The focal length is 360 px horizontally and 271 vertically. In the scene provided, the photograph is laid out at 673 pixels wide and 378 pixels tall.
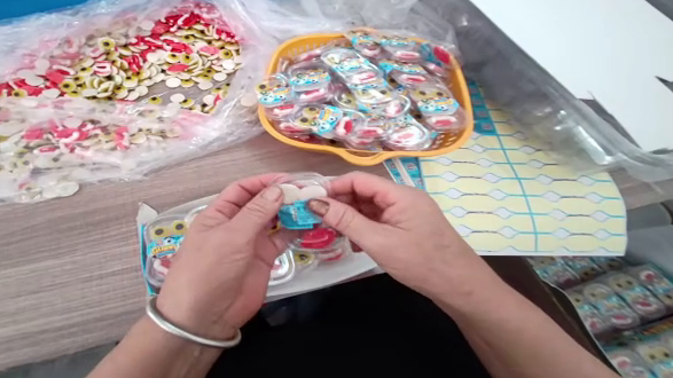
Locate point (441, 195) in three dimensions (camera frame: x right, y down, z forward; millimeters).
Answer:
(122, 4, 471)

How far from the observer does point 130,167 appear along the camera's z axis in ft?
1.349

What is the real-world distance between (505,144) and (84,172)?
1.797 ft

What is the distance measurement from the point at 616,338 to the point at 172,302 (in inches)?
29.74

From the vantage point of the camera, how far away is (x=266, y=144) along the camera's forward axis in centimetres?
47.1

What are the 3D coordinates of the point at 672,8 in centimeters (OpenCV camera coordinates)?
(40.7, -29.3, 44.9)

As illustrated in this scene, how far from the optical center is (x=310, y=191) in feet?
0.931

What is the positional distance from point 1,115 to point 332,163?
1.465 feet

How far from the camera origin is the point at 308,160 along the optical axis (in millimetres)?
467

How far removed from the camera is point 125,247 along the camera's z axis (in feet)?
1.314

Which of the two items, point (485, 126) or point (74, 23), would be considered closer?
point (74, 23)

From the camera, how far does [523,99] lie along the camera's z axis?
0.469 metres

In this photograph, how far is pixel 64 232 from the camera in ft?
1.296

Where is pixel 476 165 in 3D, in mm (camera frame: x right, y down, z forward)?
(172, -44, 493)

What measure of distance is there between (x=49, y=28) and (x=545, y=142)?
652mm

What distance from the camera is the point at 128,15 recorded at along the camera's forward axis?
0.390 m

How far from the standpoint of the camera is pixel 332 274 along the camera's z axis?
37.3cm

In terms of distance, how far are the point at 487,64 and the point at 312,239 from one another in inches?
16.14

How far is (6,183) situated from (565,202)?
26.50 inches
